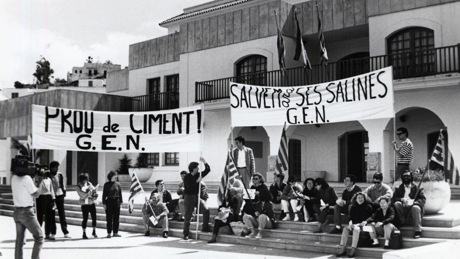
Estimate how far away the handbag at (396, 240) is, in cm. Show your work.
Endpoints: (395, 230), (395, 249)
Actual span ≈ 39.3 cm
Apparent span = 249 - 230 = 19 px
Focal length ≈ 480 px
Distance from the camera = focal length × actual span / apparent span = 480 × 39.3 / 19 = 992.8 cm
